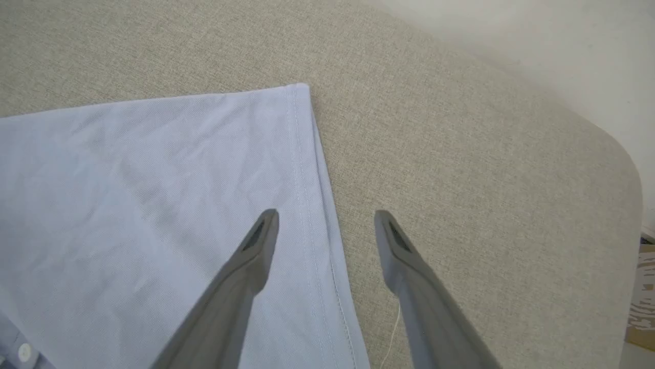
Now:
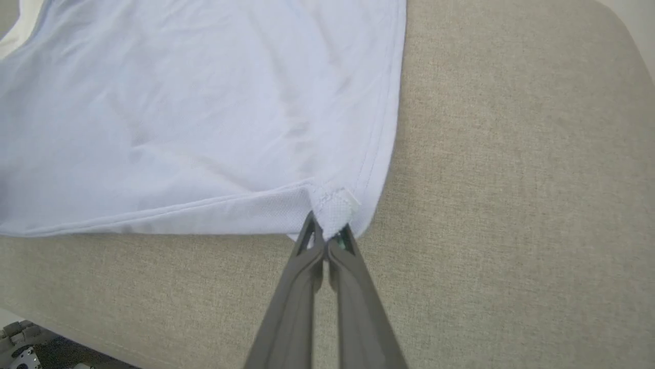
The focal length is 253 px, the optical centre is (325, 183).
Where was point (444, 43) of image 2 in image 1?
[466, 232]
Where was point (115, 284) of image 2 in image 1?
out of view
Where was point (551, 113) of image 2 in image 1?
[534, 346]
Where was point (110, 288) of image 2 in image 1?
out of view
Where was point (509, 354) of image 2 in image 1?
out of view
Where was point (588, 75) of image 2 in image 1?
[586, 296]
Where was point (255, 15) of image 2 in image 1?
[249, 116]
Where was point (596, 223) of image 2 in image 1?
out of view
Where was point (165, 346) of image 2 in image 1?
out of view
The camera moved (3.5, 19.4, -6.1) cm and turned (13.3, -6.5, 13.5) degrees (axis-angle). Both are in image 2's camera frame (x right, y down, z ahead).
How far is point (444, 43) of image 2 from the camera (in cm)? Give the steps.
Match in image 1: (466, 232)
Lens distortion: small
With the camera's turn undone = (466, 232) rotated by (-13.3, 6.5, -13.5) degrees = (533, 259)
Parallax in y = 259 - 43 = 216 px
Pixels from centre = 259 - 183 = 76 px
Depth = (focal length × move down - pixels from centre × move ahead) / parallax = (253 × 19.4 - 76 × (-6.1)) / 216 = (4908.2 - (-463.6)) / 216 = 5371.8 / 216 = 24.9 cm
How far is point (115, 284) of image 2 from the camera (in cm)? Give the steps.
Match in image 1: out of view, so can't triangulate
Depth by eye ≈ 19.0 cm
